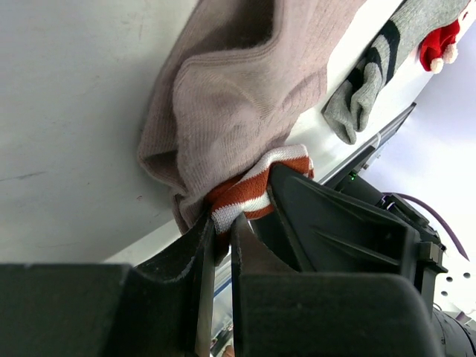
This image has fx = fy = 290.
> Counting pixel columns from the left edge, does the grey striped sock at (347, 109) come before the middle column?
no
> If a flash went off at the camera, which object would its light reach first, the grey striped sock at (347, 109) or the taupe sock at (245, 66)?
the taupe sock
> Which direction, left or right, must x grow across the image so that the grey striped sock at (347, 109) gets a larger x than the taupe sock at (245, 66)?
right
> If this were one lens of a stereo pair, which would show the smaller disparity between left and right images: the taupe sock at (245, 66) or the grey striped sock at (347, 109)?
the grey striped sock
